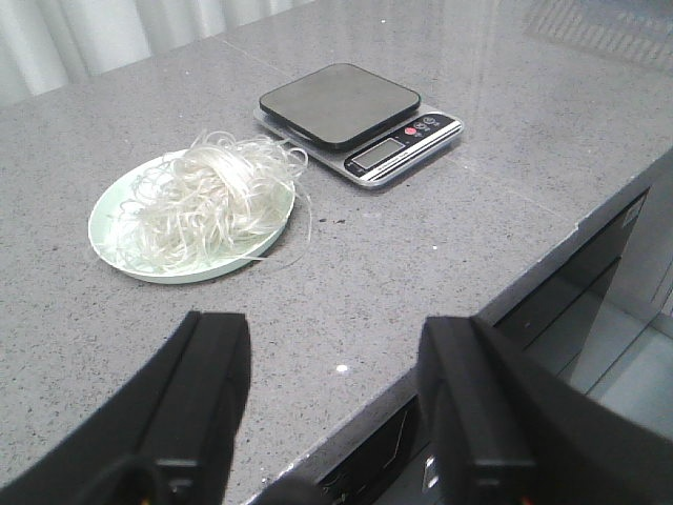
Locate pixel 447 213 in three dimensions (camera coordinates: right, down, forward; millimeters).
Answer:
(100, -15, 468)

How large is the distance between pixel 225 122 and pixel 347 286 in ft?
1.007

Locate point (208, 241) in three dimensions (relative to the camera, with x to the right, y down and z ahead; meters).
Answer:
(-0.103, 0.010, 0.413)

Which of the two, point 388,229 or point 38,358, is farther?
point 388,229

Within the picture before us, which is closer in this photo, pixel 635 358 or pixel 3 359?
pixel 3 359

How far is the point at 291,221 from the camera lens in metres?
0.474

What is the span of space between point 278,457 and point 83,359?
0.546 feet

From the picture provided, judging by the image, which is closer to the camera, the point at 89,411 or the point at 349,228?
the point at 89,411

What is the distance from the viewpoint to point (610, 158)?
511 mm

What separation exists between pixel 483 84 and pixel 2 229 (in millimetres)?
551

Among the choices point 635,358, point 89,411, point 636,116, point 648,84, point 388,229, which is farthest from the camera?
point 635,358

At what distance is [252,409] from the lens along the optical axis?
1.108ft

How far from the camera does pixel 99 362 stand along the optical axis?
374 mm

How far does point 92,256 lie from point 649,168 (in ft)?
1.728

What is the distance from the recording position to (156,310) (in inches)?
15.96

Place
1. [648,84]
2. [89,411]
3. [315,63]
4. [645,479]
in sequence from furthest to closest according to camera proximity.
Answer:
1. [315,63]
2. [648,84]
3. [89,411]
4. [645,479]

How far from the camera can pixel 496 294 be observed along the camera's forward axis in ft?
1.295

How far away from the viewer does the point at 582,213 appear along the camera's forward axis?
456 millimetres

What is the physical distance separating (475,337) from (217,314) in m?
0.054

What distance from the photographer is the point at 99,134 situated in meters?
0.618

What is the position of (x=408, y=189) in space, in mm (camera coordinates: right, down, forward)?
(69, -38, 496)

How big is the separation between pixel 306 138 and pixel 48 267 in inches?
10.33

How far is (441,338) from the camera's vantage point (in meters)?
0.104
